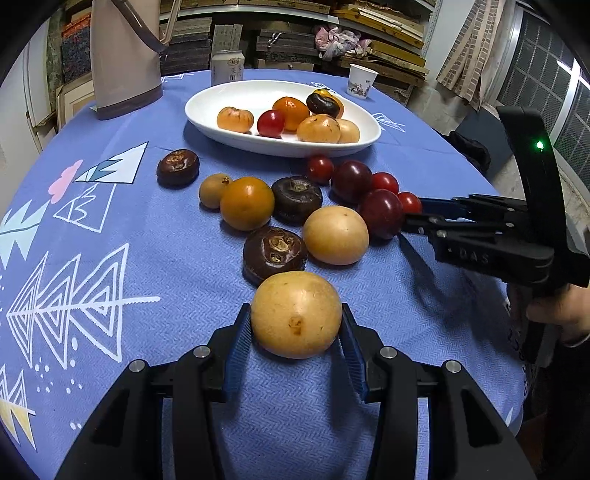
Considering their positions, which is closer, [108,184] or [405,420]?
[405,420]

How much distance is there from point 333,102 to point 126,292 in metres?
0.286

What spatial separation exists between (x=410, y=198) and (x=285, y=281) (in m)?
0.147

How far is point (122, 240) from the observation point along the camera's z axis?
0.454ft

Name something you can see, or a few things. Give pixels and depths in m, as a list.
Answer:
- white oval plate (229, 100): 0.283 m
- blue tablecloth (111, 229): 0.142 m
- round tan fruit (296, 314): 0.094 m

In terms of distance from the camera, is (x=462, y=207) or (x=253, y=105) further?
(x=253, y=105)

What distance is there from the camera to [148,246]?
0.140m

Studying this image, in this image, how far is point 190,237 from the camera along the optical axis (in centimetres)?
15.2

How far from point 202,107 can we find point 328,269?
26.9 centimetres

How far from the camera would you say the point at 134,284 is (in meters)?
0.122

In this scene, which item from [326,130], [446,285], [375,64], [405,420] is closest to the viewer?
[405,420]

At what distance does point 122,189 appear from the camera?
168 millimetres

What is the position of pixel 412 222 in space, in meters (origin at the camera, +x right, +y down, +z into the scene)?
(0.093, -0.024, 0.165)

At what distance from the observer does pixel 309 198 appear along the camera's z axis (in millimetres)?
163

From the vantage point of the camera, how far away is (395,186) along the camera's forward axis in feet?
0.635

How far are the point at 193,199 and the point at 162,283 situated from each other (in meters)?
0.078

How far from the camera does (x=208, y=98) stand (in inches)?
10.08

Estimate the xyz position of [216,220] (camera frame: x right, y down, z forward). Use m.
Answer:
(-0.060, -0.023, 0.163)
